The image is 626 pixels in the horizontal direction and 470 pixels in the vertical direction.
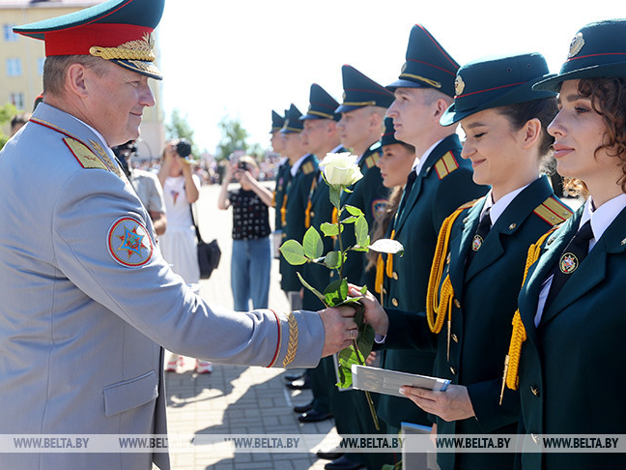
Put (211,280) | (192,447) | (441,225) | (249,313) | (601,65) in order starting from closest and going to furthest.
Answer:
1. (601,65)
2. (249,313)
3. (441,225)
4. (192,447)
5. (211,280)

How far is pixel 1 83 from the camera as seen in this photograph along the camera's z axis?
6465 centimetres

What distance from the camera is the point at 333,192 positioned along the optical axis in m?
2.31

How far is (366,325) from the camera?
8.14ft

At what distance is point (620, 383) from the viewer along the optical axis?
68.4 inches

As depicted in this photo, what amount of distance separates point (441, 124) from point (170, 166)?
16.1ft

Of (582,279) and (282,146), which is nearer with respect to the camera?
(582,279)

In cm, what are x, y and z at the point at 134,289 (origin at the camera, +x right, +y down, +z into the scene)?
(-53, 16, 196)

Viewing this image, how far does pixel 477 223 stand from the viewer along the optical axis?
2604mm

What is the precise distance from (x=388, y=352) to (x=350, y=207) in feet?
3.68

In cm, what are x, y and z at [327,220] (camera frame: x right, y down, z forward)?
(12, -11, 529)

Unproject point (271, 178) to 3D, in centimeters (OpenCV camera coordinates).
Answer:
(-311, -428, 4957)

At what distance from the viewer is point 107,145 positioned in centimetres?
226

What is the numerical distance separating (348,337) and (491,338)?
1.69 ft

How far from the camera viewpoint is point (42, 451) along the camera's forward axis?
2.06 m

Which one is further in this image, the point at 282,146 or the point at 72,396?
the point at 282,146

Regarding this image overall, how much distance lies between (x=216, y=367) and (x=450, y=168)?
14.7ft

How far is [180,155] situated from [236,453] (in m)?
3.38

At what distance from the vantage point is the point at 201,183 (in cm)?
4799

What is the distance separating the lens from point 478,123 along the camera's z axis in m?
2.58

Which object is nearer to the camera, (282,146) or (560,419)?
(560,419)

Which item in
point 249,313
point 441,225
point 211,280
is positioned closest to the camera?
point 249,313

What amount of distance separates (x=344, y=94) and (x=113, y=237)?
392cm
